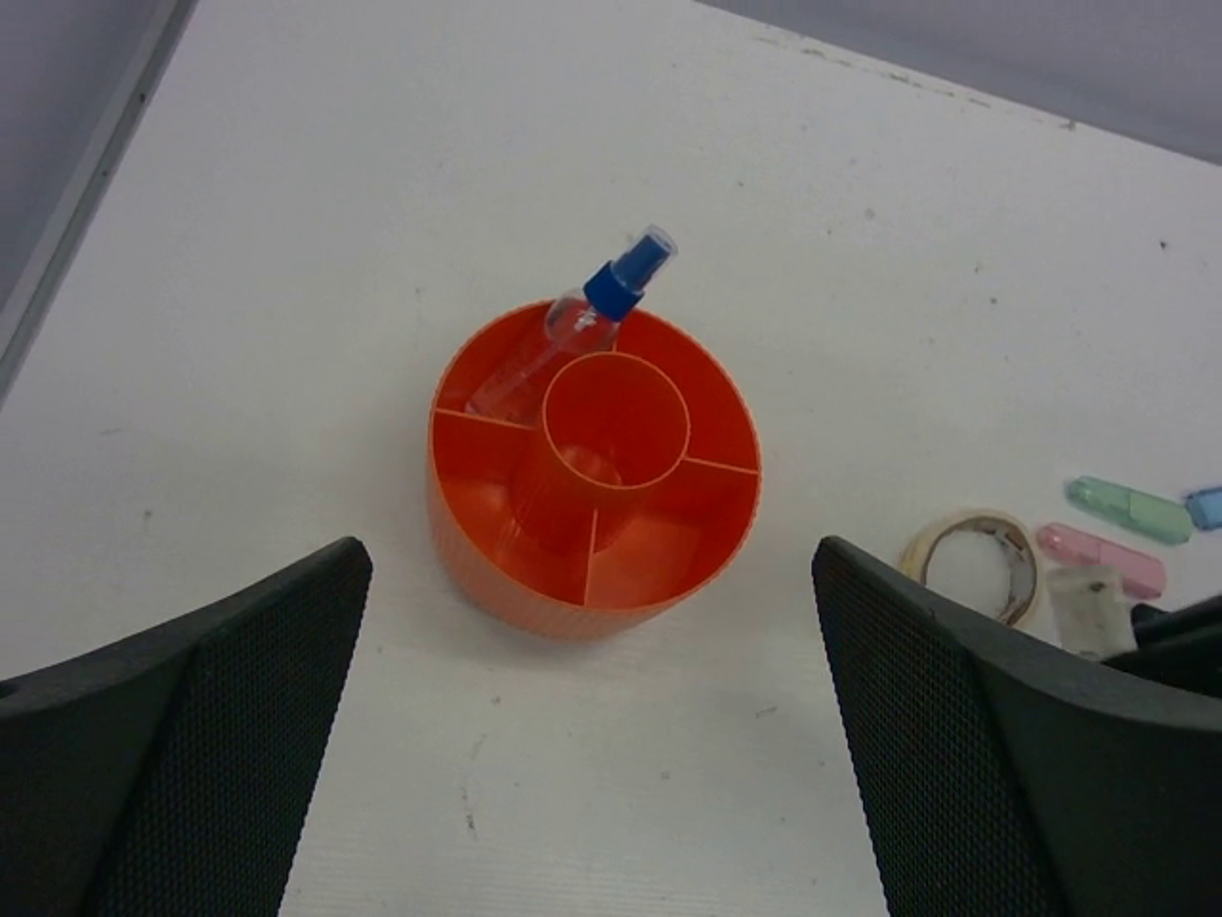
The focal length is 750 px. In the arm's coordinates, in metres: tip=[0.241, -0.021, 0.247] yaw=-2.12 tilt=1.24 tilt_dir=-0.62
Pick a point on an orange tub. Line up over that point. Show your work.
Orange tub: pixel (575, 543)
Where the gripper would land: (499, 695)
Error right in the image ≈ 0.027 m
Error up in the image ≈ 0.062 m
Image right, in the arm's axes = (cos(yaw), sin(yaw)) = (cos(-2.12), sin(-2.12)) = (-0.522, -0.853)
Image up, in the arm's axes = (-sin(yaw), cos(yaw)) = (0.853, -0.522)
Move = error right × image right + error up × image up = 0.027 × (-0.522, -0.853) + 0.062 × (0.853, -0.522) = (0.039, -0.055) m
Target = tip + move = (0.241, -0.021) + (0.039, -0.055) = (0.280, -0.076) m
Distance to move = √(0.039² + (-0.055)²) = 0.067 m
Lined up already (within 0.02 m)? 0.067 ≥ 0.02, so no
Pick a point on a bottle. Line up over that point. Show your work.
Bottle: pixel (583, 319)
Where the gripper would land: (499, 695)
Error right in the image ≈ 0.019 m
Error up in the image ≈ 0.149 m
Image right, in the arm's axes = (cos(yaw), sin(yaw)) = (cos(-2.12), sin(-2.12)) = (-0.522, -0.853)
Image up, in the arm's axes = (-sin(yaw), cos(yaw)) = (0.853, -0.522)
Move = error right × image right + error up × image up = 0.019 × (-0.522, -0.853) + 0.149 × (0.853, -0.522) = (0.117, -0.094) m
Target = tip + move = (0.241, -0.021) + (0.117, -0.094) = (0.358, -0.115) m
Distance to move = √(0.117² + (-0.094)²) = 0.150 m
Lined up already (within 0.02 m)? 0.150 ≥ 0.02, so no
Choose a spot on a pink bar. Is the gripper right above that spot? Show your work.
Pink bar: pixel (1072, 545)
Where the gripper would land: (499, 695)
Error right in the image ≈ 0.348 m
Error up in the image ≈ 0.096 m
Image right, in the arm's axes = (cos(yaw), sin(yaw)) = (cos(-2.12), sin(-2.12)) = (-0.522, -0.853)
Image up, in the arm's axes = (-sin(yaw), cos(yaw)) = (0.853, -0.522)
Move = error right × image right + error up × image up = 0.348 × (-0.522, -0.853) + 0.096 × (0.853, -0.522) = (-0.100, -0.347) m
Target = tip + move = (0.241, -0.021) + (-0.100, -0.347) = (0.141, -0.368) m
Distance to move = √((-0.100)² + (-0.347)²) = 0.361 m
Lined up (within 0.02 m)? 0.361 ≥ 0.02, so no
